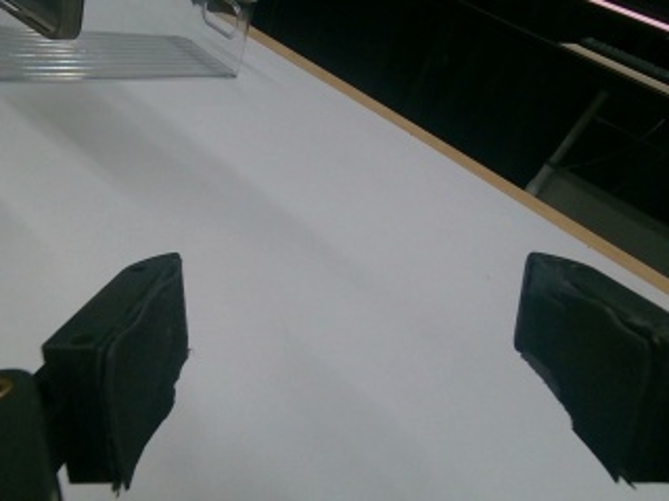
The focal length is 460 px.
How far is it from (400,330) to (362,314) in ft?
0.070

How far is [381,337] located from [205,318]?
0.287 ft

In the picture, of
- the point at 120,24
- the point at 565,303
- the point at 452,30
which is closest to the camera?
the point at 565,303

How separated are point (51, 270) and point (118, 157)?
104mm

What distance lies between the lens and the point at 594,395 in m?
0.074

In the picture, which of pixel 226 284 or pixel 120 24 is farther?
pixel 120 24

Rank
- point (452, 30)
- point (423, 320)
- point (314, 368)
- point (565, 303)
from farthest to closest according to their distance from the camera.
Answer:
point (452, 30), point (423, 320), point (314, 368), point (565, 303)

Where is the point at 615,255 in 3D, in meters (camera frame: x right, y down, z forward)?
(0.280, 0.005, 0.467)

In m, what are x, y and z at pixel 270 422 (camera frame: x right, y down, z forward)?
(-0.025, 0.067, 0.174)

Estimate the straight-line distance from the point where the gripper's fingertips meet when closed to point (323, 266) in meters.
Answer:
0.146

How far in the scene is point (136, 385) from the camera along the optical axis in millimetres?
69

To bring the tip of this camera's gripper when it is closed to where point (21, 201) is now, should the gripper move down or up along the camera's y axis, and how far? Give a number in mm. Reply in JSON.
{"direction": "up", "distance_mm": 31}

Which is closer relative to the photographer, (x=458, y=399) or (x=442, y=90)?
(x=458, y=399)

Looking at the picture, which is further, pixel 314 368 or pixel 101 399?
pixel 314 368

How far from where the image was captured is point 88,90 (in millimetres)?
321

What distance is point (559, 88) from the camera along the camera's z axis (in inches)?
60.72

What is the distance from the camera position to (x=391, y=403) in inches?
7.92

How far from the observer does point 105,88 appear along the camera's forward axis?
333 millimetres

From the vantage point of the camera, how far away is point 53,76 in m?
0.318

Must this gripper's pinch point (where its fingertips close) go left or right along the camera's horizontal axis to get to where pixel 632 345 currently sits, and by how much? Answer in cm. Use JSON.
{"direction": "right", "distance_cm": 4.0}

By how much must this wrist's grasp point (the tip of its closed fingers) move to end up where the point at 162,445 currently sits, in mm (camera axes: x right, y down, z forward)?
(-62, 61, 40)

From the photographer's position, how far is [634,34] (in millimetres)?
1392

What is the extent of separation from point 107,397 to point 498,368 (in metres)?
0.221

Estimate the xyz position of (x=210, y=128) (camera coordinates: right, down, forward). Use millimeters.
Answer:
(-95, -93, 340)

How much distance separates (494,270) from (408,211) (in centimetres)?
7.4

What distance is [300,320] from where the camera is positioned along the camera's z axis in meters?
0.220
